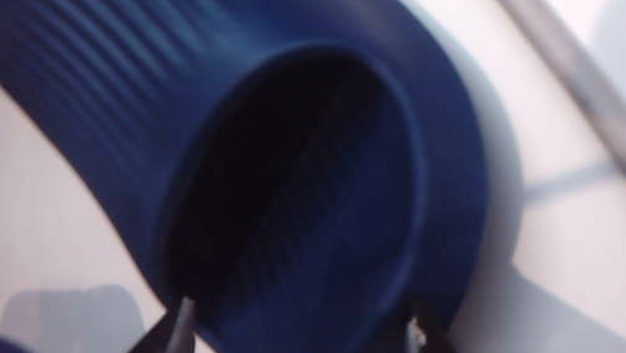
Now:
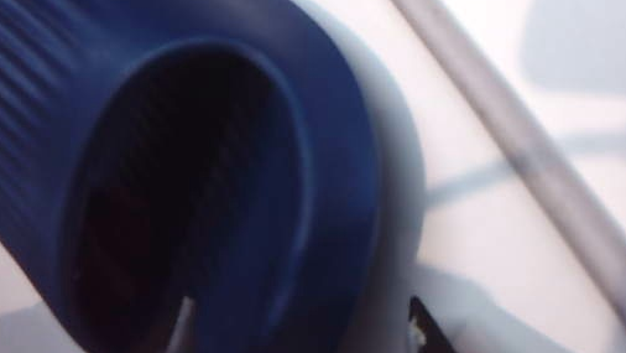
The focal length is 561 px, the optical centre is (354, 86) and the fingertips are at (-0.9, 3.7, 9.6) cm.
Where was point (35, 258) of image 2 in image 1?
[131, 217]
